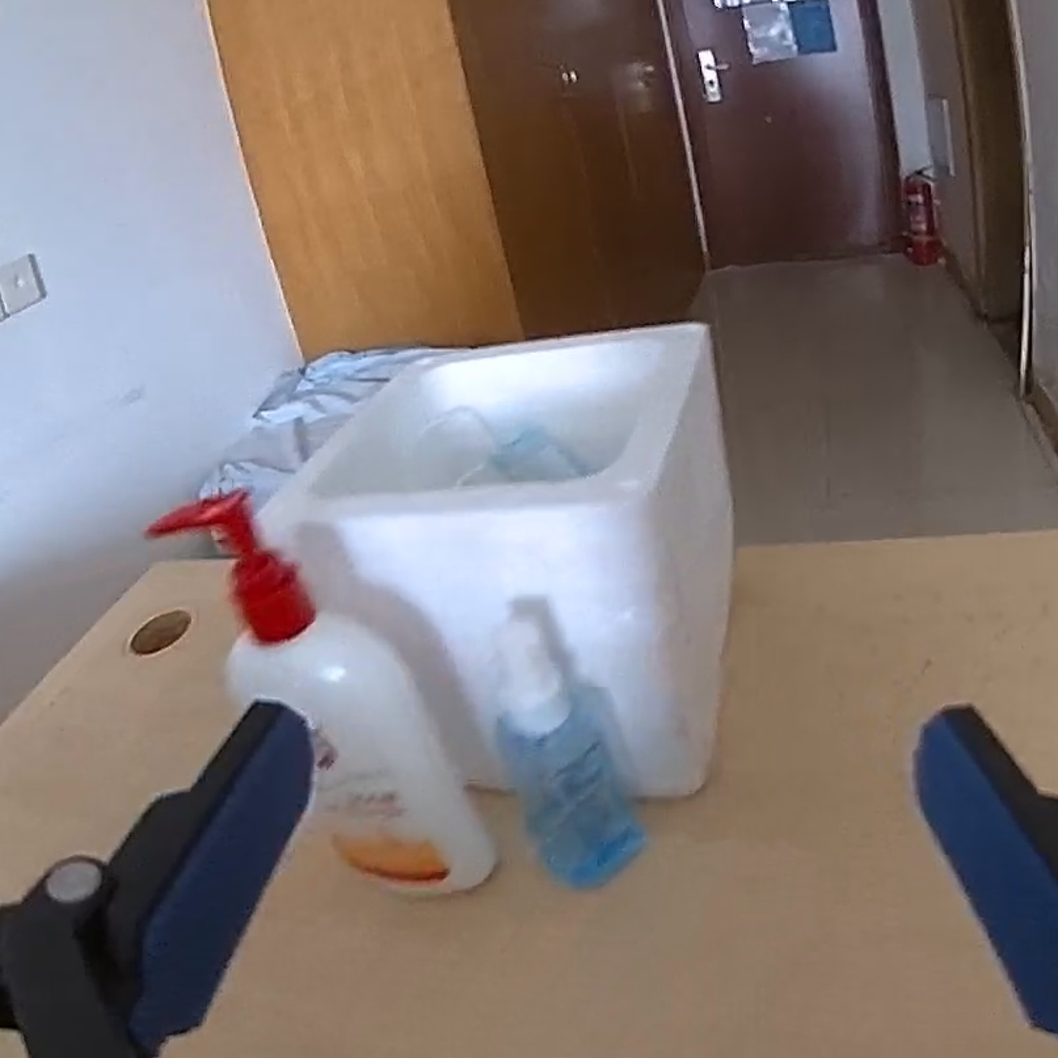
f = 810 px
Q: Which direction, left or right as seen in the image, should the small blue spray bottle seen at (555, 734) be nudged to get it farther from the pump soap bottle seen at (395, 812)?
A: right
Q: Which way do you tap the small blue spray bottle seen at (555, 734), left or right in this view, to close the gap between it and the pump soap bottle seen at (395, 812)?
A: left
